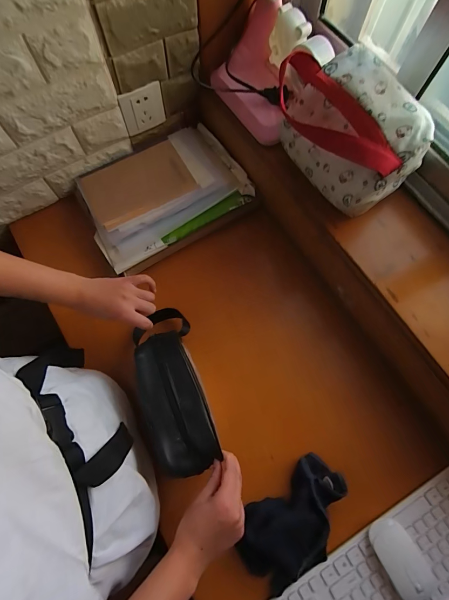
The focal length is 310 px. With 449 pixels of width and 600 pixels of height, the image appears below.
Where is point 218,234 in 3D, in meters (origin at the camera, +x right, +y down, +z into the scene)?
(-0.013, -0.141, 0.668)

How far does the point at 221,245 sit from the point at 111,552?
0.530m

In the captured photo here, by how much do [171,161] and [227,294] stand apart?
30.4cm

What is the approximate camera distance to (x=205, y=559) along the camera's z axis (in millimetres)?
389

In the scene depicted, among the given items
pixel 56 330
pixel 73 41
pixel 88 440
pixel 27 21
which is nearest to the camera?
pixel 88 440

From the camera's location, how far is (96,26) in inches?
18.46

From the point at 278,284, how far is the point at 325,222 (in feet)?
0.574

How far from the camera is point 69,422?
0.360m

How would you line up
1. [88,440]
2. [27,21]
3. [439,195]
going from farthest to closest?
1. [439,195]
2. [27,21]
3. [88,440]

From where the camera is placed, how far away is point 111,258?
24.08 inches

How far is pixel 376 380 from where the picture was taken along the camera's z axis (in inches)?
23.91

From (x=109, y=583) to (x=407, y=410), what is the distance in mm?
531

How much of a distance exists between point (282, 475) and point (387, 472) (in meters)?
0.184

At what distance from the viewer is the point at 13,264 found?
41.0 centimetres

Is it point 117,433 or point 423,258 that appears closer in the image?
point 117,433

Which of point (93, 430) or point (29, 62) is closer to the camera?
point (93, 430)

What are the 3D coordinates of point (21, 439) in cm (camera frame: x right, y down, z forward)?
(-17.2, 11.8, 26.4)

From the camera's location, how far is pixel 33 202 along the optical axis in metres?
0.657

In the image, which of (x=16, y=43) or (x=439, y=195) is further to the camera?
(x=439, y=195)

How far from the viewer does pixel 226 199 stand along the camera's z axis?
637mm

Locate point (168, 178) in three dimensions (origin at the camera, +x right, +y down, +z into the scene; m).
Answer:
(-0.119, -0.258, 0.660)

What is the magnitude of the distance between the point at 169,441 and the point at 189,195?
0.455 metres

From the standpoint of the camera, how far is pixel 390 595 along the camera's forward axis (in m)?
0.467
